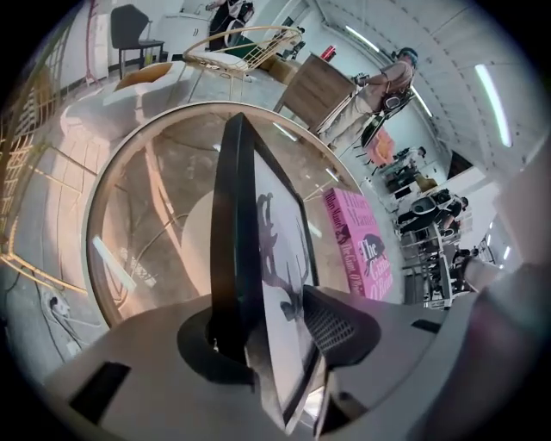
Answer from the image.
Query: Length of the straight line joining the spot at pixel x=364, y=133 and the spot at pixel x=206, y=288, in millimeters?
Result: 1774 millimeters
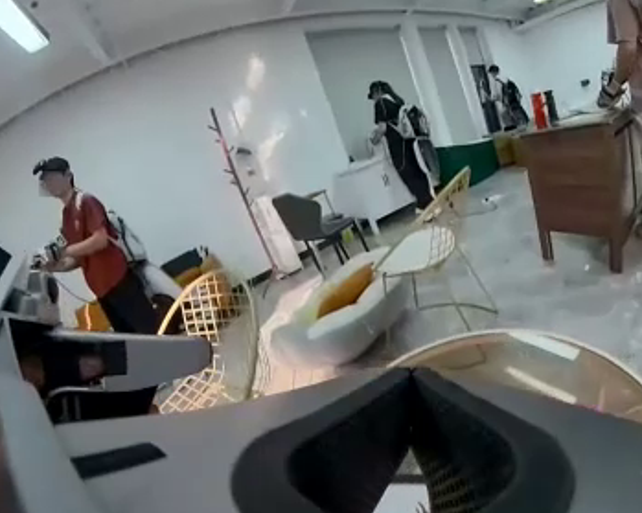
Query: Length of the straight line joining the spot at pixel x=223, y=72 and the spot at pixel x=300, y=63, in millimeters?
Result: 889 millimeters
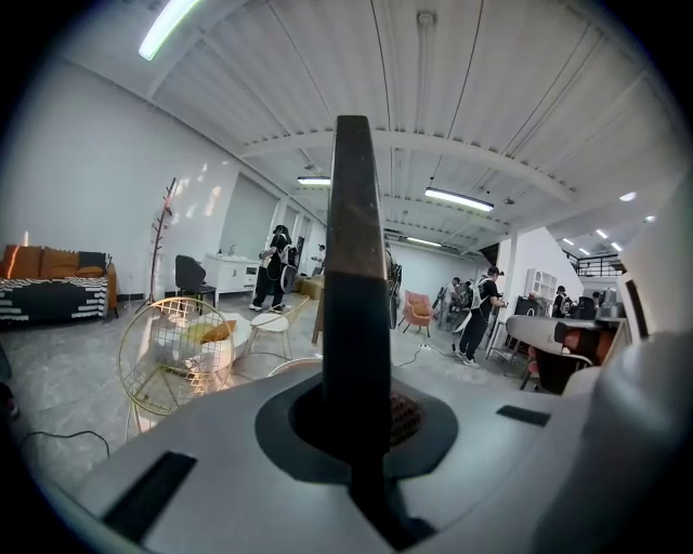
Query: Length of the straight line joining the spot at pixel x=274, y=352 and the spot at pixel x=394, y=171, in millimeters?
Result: 3192 millimeters
